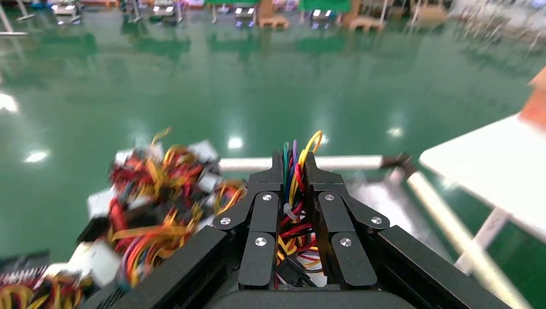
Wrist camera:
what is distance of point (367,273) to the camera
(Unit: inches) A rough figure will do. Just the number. 3
